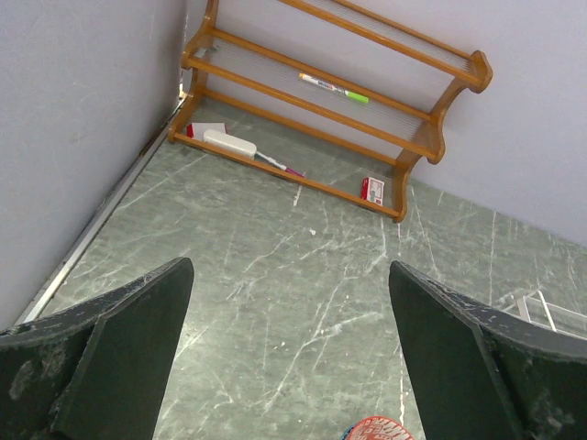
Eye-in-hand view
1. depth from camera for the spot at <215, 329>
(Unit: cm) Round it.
50 cm.
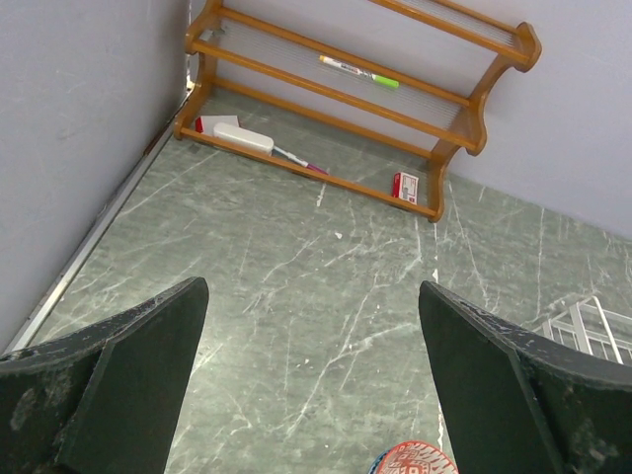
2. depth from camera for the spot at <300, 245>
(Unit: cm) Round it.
61 cm.
